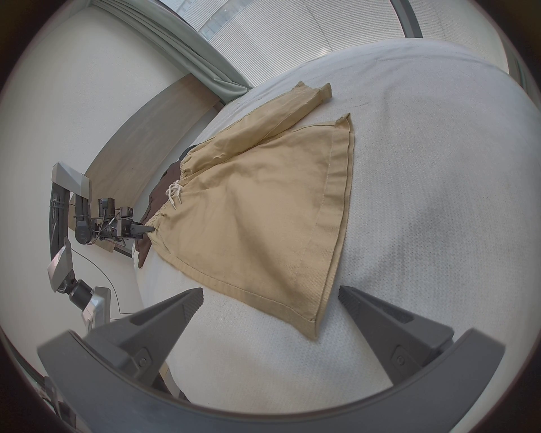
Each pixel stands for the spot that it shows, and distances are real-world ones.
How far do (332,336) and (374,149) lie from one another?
0.531 feet

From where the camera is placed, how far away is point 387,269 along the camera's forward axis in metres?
0.074

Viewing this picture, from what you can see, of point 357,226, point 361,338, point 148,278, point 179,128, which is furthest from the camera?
point 179,128

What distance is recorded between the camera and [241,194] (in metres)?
0.188

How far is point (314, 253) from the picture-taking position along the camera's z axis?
0.342 feet

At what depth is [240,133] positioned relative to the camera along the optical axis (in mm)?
250

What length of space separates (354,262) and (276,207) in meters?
0.088

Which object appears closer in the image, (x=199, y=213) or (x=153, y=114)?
(x=199, y=213)

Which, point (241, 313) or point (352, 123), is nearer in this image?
point (241, 313)

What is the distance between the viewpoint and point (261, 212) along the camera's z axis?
5.93 inches

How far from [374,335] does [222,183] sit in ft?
0.916

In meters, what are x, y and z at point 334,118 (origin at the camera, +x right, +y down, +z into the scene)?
(0.092, -0.138, 0.171)

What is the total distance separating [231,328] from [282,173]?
0.577 ft

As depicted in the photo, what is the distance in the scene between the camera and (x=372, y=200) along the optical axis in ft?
0.328

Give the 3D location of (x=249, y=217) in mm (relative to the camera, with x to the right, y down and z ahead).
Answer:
(-20, 1, 153)

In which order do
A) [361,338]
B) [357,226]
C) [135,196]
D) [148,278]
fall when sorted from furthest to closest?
[135,196], [148,278], [357,226], [361,338]

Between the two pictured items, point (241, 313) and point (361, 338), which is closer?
point (361, 338)

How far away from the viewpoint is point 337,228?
4.15 inches

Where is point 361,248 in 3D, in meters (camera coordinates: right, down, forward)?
(0.065, 0.022, 0.090)

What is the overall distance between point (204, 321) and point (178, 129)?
1236 millimetres

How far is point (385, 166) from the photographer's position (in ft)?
0.340

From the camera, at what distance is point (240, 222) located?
0.537 ft

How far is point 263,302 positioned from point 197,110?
4.640 feet
